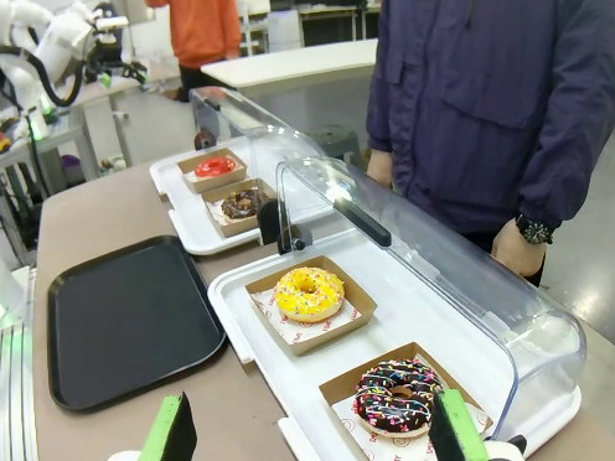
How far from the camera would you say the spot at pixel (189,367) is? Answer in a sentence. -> Along the camera's viewing axis, the spot at pixel (189,367) is 55.2 cm out.
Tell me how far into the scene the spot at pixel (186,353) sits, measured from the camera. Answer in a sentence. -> Looking through the camera, the spot at pixel (186,353) is about 57.3 cm away.
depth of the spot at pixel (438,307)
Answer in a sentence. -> The spot at pixel (438,307) lies at roughly 56.1 cm from the camera.
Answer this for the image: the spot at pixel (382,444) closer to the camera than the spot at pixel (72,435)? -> Yes.
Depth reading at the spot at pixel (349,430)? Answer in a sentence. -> The spot at pixel (349,430) appears at a camera distance of 43.7 cm.
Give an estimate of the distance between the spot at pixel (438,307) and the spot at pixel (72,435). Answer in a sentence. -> The spot at pixel (72,435) lies at a distance from the spot at pixel (438,307) of about 50.3 cm.
